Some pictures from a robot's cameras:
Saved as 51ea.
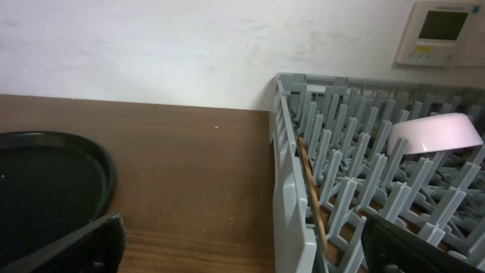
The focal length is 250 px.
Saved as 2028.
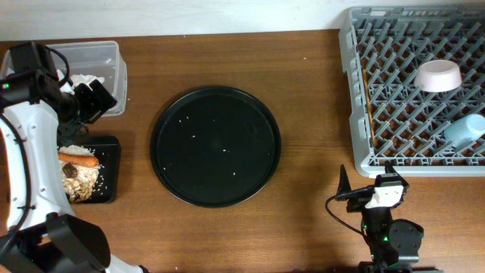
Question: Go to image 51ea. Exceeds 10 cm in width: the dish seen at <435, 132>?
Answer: No.

